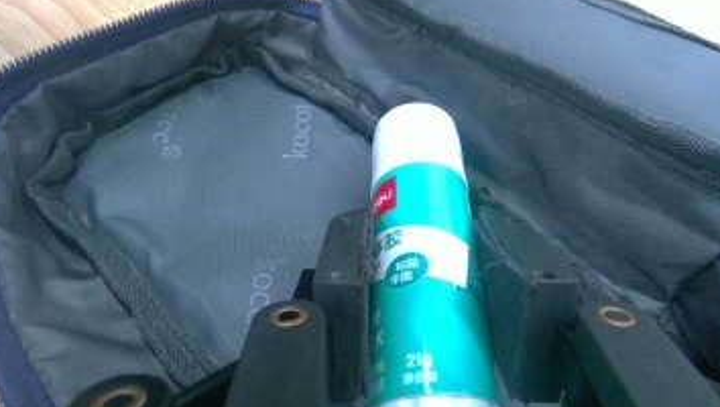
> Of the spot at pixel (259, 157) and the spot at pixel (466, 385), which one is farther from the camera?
The spot at pixel (259, 157)
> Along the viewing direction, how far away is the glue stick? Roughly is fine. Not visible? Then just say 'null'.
Approx. 8 centimeters
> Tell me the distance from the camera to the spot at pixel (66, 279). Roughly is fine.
Approx. 12 centimeters
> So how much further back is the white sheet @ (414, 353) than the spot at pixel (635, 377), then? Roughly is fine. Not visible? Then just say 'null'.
null
